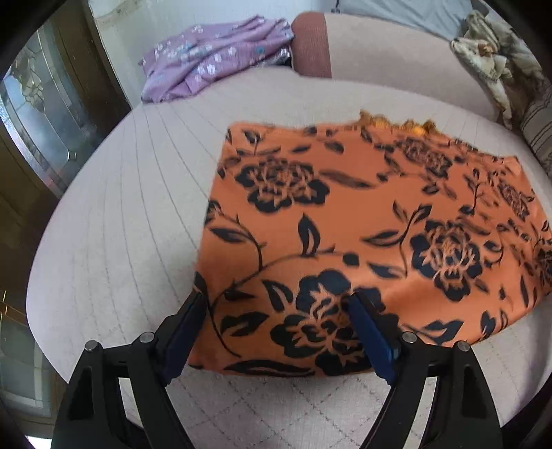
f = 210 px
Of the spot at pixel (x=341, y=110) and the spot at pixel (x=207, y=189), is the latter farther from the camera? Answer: No
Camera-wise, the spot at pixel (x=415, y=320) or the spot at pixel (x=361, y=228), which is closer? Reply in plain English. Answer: The spot at pixel (x=415, y=320) is closest.
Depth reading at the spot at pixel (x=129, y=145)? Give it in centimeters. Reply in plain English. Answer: Its depth is about 33.8 centimeters.
